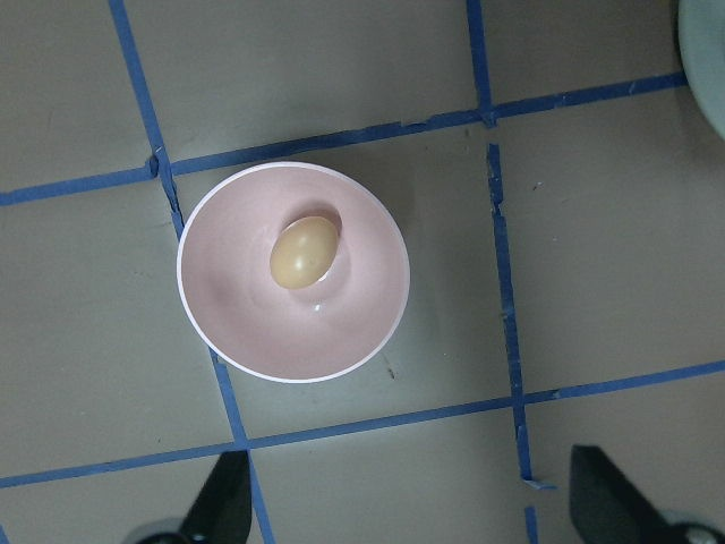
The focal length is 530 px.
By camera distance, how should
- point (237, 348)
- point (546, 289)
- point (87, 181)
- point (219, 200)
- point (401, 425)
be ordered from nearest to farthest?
point (219, 200) < point (237, 348) < point (87, 181) < point (546, 289) < point (401, 425)

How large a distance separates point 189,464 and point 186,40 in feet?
1.126

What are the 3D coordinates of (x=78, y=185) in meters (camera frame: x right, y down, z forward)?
(-0.212, -0.066, 0.387)

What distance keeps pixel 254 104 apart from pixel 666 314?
362 mm

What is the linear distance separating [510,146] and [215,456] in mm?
353

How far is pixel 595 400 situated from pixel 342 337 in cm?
23.3

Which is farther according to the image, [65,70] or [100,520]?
[100,520]

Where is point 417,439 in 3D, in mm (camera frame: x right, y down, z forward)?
(45, 144, 457)

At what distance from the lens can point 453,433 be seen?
456 millimetres

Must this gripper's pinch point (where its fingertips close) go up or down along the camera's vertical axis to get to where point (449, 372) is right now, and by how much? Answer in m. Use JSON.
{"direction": "down", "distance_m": 0.025}

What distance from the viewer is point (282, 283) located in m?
0.372

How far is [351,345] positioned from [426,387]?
0.355 feet

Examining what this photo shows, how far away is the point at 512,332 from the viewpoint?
42.9 cm

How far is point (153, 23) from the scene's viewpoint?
0.357 m

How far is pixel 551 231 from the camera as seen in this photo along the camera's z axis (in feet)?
1.328

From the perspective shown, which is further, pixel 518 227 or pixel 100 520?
pixel 100 520

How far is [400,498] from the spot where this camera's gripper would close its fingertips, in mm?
347

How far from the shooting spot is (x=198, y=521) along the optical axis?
0.112m

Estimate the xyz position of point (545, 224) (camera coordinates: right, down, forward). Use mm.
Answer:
(138, -38, 403)

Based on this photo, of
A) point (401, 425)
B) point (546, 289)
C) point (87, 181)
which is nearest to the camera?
point (87, 181)

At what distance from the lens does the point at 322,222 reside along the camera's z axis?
14.51 inches

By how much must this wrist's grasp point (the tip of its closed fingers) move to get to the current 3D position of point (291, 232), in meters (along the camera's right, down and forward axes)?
(-0.064, -0.086, 0.206)

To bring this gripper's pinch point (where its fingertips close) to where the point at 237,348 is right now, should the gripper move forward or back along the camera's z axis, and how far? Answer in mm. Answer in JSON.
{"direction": "forward", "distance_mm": 200}

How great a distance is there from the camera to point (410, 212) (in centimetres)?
39.9

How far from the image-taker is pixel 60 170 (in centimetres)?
38.4

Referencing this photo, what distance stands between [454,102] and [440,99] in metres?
0.011

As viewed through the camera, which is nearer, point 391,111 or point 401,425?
point 391,111
